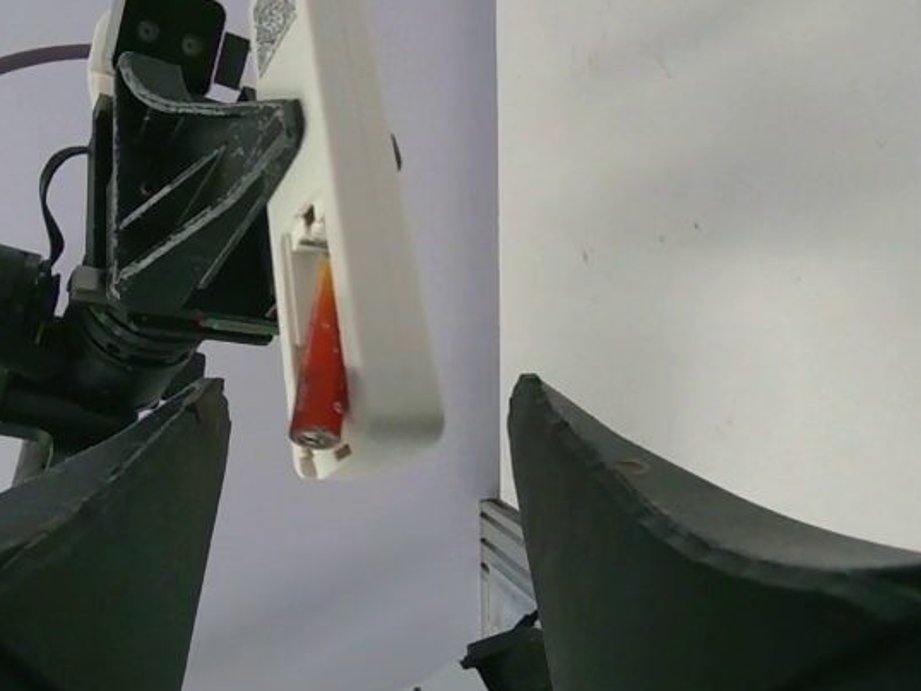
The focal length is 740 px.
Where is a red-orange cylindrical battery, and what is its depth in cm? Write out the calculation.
Location: (322, 392)
Edge pixels: (314, 449), (335, 296)
Span in the image = sqrt((335 - 314)^2 + (449 - 296)^2) = 154 px
Real span: about 3.2 cm
Depth = focal length * real span / span in the image = 740 * 3.2 / 154 = 15.4 cm
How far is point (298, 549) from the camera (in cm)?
76.6
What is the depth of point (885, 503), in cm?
36.9
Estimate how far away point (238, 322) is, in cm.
24.9
